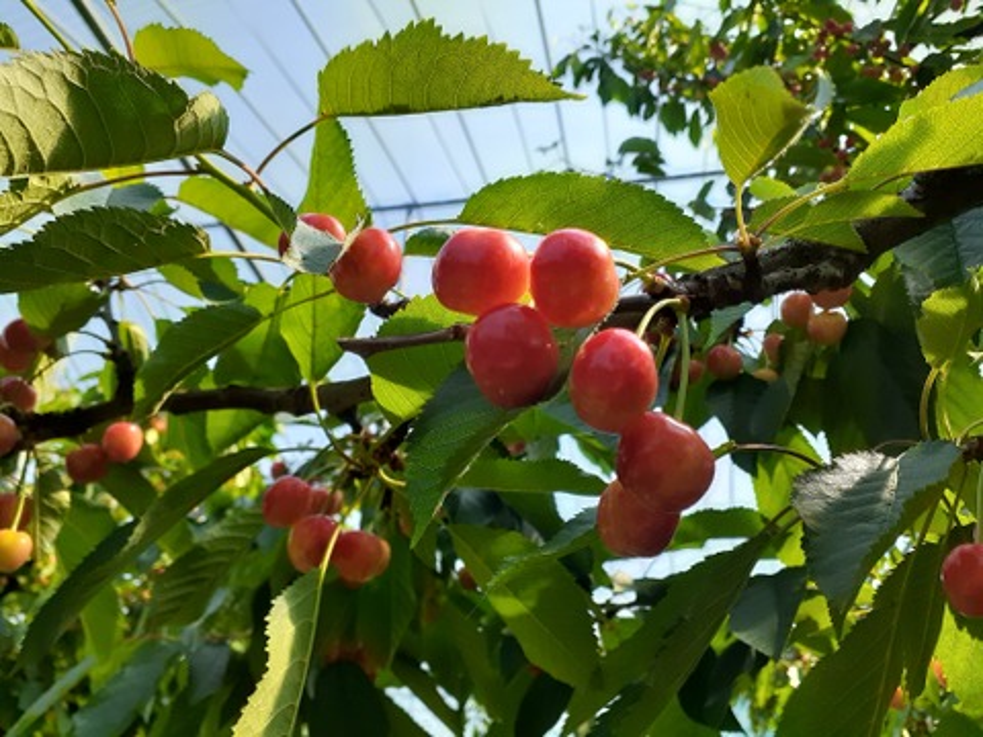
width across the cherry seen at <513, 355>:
2cm.
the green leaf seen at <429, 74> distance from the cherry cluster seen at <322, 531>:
23cm.
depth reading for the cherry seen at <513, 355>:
36cm.
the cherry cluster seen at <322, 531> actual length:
5cm.
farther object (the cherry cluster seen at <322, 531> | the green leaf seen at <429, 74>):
The cherry cluster.
